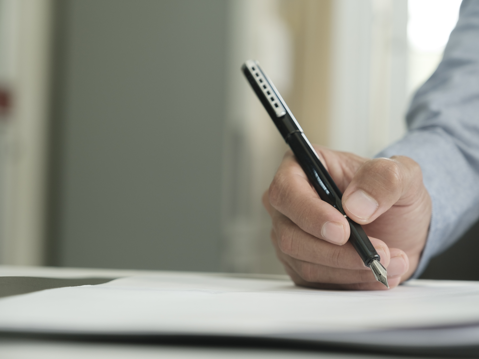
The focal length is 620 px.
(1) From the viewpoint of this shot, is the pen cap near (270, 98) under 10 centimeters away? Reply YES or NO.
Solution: NO
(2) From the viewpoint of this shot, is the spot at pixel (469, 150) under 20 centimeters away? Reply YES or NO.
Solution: NO
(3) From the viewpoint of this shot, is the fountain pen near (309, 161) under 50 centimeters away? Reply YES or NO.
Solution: YES
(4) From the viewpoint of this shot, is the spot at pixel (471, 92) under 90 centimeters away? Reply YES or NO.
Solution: YES
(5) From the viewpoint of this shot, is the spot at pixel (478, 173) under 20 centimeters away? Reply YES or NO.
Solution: NO
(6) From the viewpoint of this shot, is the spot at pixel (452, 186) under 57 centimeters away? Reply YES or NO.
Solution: YES
